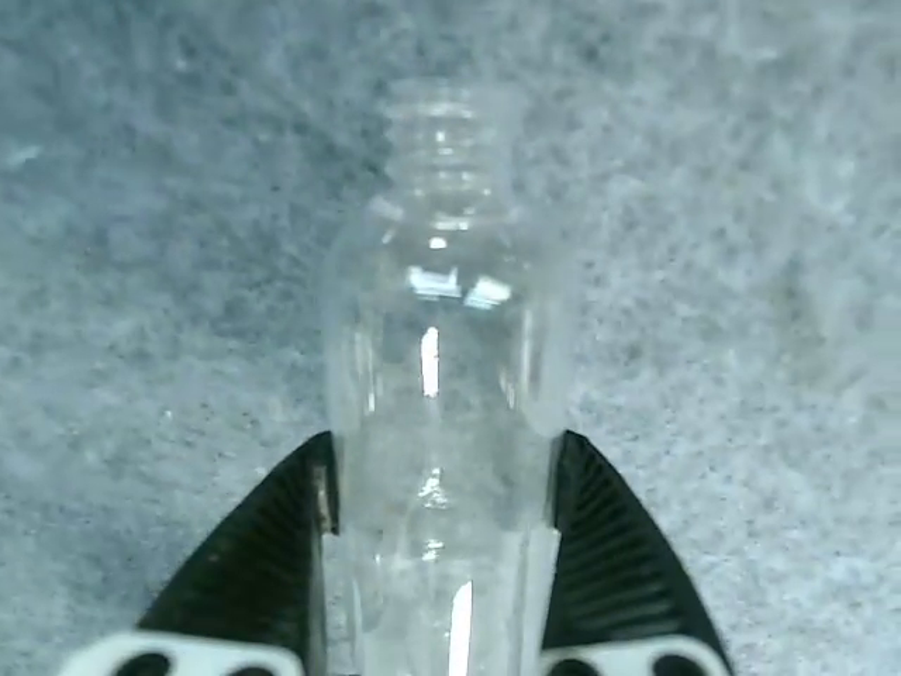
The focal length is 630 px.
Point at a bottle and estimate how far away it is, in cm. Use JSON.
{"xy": [448, 303], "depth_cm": 11.6}
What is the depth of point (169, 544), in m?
0.160
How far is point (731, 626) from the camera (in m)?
0.159
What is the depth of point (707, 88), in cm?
10.3
